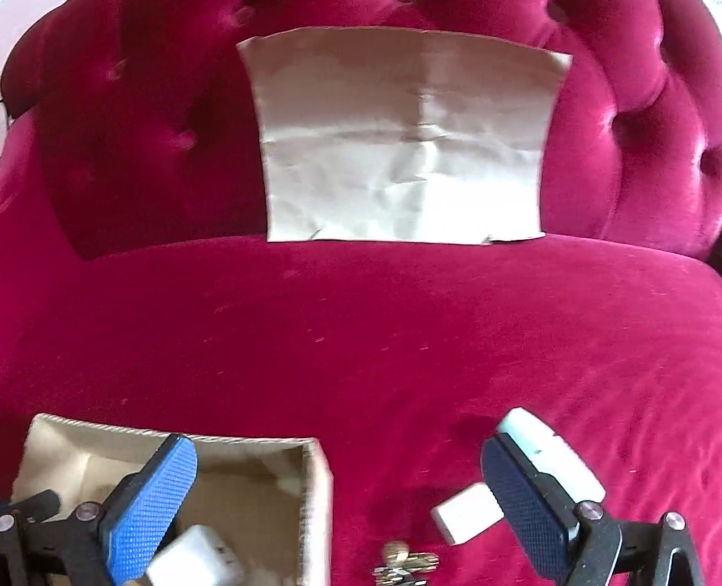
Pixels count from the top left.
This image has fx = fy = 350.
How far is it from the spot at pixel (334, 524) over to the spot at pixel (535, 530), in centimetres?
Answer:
15.1 cm
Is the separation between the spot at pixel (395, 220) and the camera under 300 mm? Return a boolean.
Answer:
False
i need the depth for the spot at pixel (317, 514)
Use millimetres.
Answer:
140 mm
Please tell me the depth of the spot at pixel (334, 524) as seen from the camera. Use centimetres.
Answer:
17.6 cm
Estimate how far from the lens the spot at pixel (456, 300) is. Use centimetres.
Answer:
30.0 cm
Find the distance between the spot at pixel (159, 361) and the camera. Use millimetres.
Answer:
272 mm
